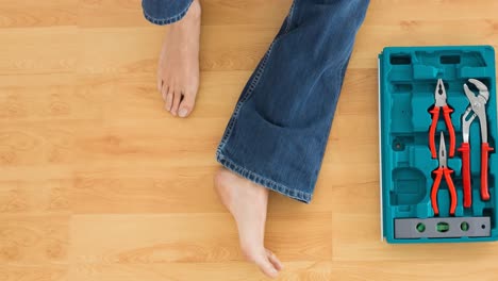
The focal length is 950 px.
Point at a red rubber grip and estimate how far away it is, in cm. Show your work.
Position in the image: (466, 174)
Edge pixels: (464, 143), (468, 207)
Size in pixels = sqrt((468 - 464)^2 + (207 - 143)^2) = 64 px
Real size ≈ 12.6 cm
Distance from the camera = focal length * real size / size in pixels = 950 * 12.6 / 64 = 187.0 cm
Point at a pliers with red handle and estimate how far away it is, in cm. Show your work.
Position in the image: (484, 146)
Edge pixels: (469, 207), (477, 80)
Size in pixels = sqrt((477 - 469)^2 + (207 - 80)^2) = 127 px
Real size ≈ 25.1 cm
Distance from the camera = focal length * real size / size in pixels = 950 * 25.1 / 127 = 187.8 cm
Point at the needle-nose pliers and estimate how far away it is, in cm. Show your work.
Position in the image: (447, 178)
Edge pixels: (442, 132), (450, 214)
Size in pixels = sqrt((450 - 442)^2 + (214 - 132)^2) = 82 px
Real size ≈ 16.2 cm
Distance from the camera = focal length * real size / size in pixels = 950 * 16.2 / 82 = 187.7 cm
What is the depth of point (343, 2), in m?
1.828
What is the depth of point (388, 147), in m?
1.878
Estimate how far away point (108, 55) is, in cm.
199.4
